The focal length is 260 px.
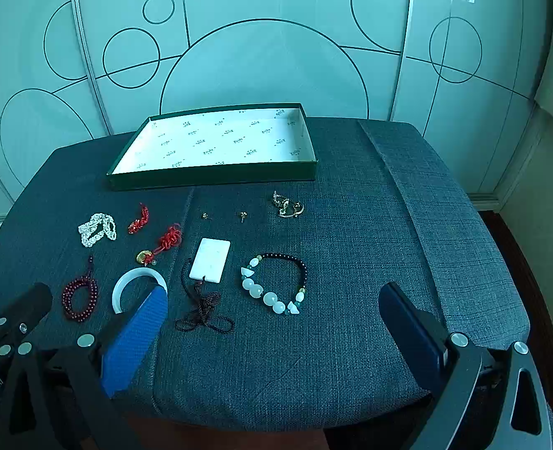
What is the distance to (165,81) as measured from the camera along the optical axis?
0.457m

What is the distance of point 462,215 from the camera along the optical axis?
305 millimetres

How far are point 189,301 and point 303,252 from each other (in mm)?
130

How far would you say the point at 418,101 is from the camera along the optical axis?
1.689 ft

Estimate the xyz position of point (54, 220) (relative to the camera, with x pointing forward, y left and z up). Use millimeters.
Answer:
(311, 375, 4)

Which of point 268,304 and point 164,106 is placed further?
point 164,106

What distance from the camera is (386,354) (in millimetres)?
195

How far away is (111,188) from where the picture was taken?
35.7 centimetres

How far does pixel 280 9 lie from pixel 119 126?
1.518 feet

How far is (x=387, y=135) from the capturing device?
0.454 m

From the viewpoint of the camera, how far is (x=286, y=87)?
1.600 feet

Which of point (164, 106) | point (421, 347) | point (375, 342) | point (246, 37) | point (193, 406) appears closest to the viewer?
point (421, 347)

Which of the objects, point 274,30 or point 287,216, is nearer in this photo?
point 287,216

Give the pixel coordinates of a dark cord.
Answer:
(204, 312)

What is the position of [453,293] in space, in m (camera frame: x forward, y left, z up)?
(0.227, -0.196, -0.077)

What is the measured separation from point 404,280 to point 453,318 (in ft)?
0.236

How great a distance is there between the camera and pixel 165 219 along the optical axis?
309 millimetres

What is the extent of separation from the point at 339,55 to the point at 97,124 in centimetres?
60.4
